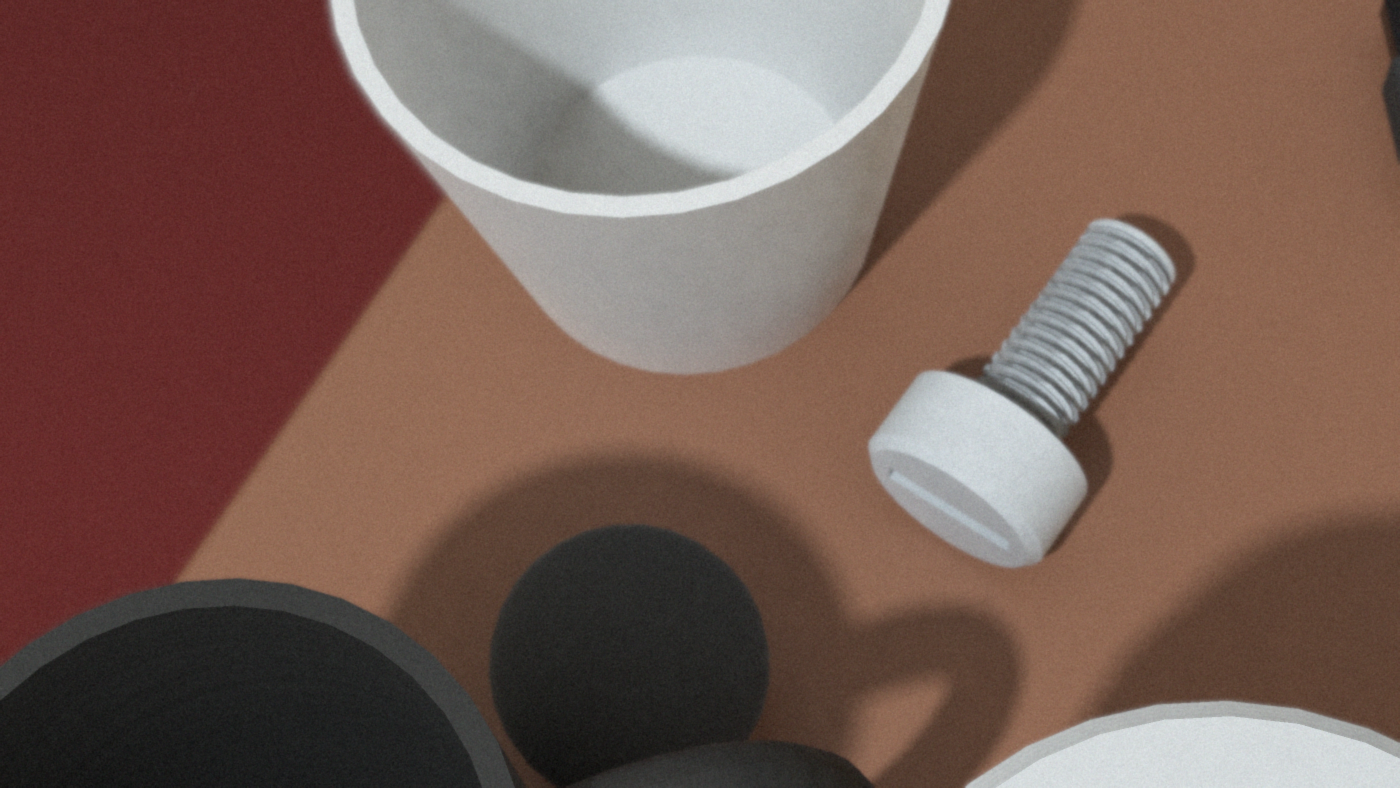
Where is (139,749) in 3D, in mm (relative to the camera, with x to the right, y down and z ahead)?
(-64, 41, 263)

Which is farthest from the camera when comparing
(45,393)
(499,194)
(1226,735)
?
(45,393)

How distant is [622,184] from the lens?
14.83 inches

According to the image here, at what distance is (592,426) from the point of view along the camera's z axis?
0.36 meters

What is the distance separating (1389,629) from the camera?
339 millimetres

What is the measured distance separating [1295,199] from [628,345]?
0.11m

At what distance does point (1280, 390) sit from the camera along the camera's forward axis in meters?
0.36

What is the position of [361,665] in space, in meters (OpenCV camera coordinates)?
(-0.036, 0.029, 0.246)

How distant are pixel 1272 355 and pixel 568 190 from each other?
11.6cm

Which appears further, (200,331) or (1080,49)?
(200,331)

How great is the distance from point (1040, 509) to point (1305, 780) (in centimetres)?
12.7

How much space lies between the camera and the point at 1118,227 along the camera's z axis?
1.132 ft

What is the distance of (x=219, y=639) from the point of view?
9.64 inches

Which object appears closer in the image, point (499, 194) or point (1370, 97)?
point (499, 194)

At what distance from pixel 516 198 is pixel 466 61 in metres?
0.06

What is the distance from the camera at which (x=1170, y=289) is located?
0.36 metres

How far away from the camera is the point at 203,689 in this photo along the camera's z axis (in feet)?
0.85
